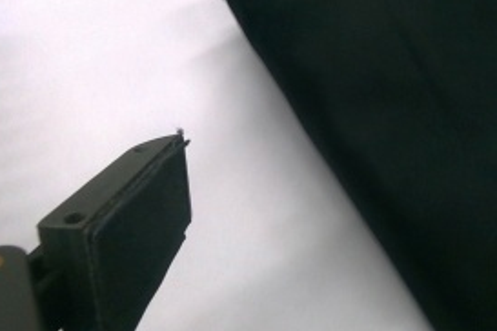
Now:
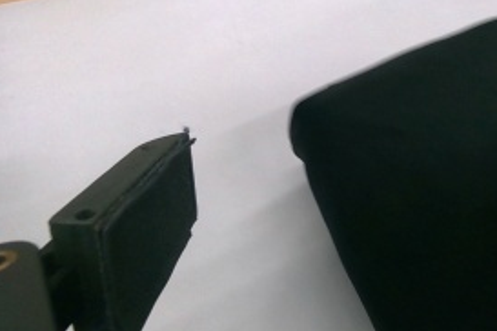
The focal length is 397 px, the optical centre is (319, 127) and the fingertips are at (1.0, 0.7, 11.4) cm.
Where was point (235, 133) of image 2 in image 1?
[180, 16]
